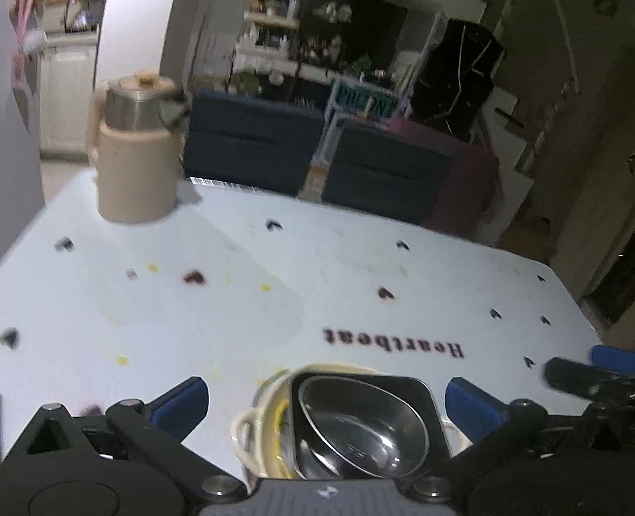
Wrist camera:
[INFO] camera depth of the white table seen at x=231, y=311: 44 cm.
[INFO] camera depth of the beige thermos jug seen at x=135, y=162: 46 cm.
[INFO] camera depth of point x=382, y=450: 27 cm.
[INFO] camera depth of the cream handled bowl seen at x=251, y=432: 27 cm.
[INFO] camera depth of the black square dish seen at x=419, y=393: 30 cm.
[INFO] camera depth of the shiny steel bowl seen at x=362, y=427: 29 cm.
